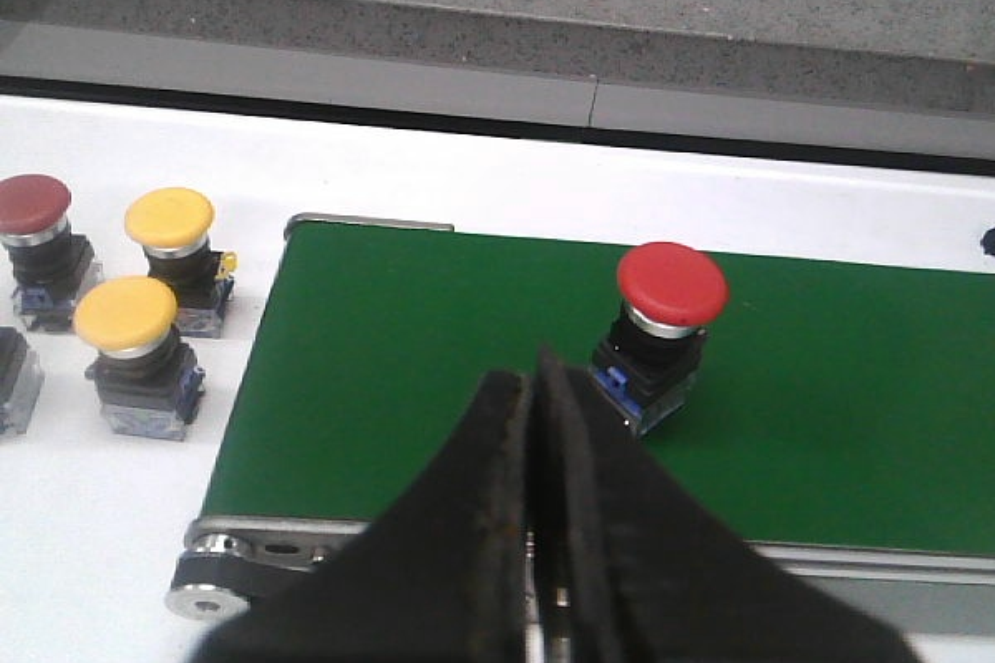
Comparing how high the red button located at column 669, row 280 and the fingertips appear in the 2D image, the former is higher.
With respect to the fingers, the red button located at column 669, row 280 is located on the right.
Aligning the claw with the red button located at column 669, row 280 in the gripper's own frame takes 50 mm to the right and 41 mm down.
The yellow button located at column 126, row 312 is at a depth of 333 mm.
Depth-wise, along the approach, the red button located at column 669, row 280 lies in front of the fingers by 162 mm.
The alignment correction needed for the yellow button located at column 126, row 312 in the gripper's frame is 160 mm to the left and 73 mm down.
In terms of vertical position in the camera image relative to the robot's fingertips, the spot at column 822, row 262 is further up.
